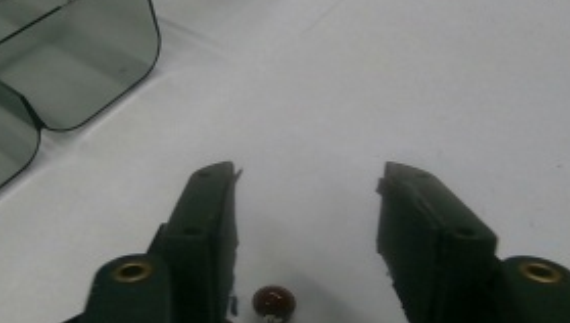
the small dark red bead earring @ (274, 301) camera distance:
4.6 inches.
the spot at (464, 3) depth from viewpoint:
8.6 inches.
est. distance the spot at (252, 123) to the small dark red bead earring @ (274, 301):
2.9 inches.
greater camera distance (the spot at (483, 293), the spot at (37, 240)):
The spot at (37, 240).
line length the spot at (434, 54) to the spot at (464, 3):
1.8 inches.
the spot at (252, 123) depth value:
6.6 inches.
